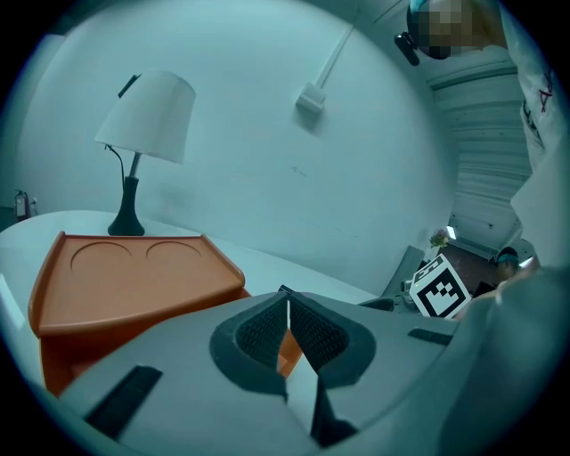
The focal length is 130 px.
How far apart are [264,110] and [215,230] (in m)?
0.432

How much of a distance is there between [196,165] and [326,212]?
0.489m

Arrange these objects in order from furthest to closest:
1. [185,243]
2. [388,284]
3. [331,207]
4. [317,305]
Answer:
[388,284]
[331,207]
[185,243]
[317,305]

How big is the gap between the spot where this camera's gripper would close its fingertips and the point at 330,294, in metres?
0.327

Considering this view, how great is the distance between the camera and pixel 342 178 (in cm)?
50.0

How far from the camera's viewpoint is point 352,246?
602mm

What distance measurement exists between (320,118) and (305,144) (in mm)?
131

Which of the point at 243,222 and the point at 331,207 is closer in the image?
the point at 243,222

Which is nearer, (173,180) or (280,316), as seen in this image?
(280,316)

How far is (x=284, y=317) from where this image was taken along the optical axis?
0.097m

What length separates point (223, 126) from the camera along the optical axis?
345 mm

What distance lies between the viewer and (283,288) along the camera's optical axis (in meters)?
0.290

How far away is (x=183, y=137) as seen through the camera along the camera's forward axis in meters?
0.221

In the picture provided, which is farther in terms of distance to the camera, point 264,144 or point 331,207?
point 331,207

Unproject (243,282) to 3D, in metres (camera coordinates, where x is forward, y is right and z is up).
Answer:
(0.183, -0.063, -0.083)

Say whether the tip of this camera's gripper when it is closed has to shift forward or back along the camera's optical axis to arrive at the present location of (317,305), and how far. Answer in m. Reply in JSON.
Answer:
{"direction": "back", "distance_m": 0.026}

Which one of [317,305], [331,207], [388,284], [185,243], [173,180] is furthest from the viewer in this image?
[388,284]

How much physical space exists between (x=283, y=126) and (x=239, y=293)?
19.29 inches

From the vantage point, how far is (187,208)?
38.0 cm

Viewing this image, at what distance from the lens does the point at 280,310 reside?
0.094 meters

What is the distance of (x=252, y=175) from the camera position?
412 mm

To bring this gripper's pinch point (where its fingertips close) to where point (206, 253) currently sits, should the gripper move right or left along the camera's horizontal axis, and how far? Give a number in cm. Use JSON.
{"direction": "left", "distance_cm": 14.6}

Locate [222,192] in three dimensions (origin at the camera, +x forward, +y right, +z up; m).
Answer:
(0.400, -0.207, 0.106)

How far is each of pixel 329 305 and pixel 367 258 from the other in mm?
719

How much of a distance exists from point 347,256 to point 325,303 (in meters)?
0.597

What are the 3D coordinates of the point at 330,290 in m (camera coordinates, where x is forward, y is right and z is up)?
(0.392, 0.140, -0.206)

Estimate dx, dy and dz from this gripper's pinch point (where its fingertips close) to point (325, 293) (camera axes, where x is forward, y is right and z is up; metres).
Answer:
(0.256, 0.106, -0.147)
